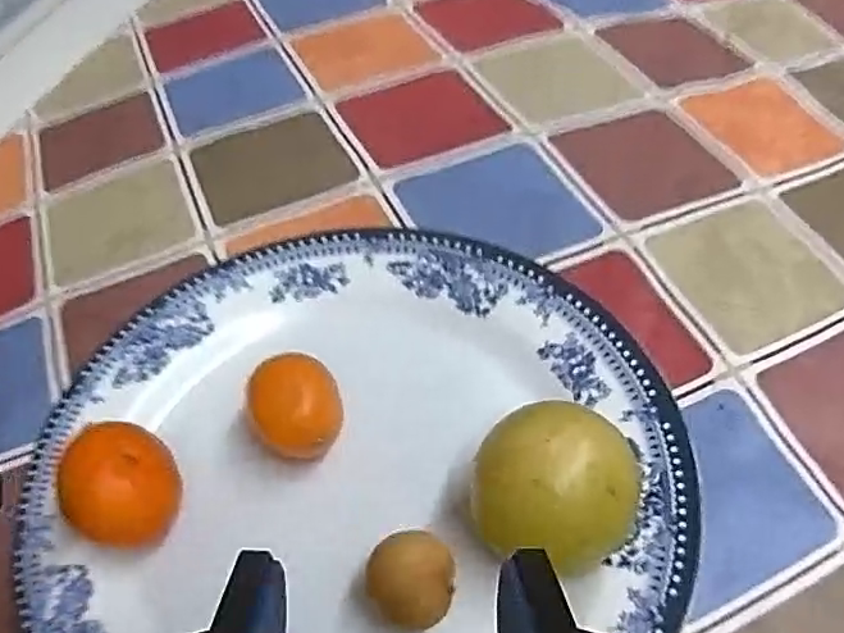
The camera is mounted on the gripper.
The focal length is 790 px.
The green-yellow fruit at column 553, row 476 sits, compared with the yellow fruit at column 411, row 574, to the right in the photo.
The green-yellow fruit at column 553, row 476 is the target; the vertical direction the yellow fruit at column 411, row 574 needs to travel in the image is up.
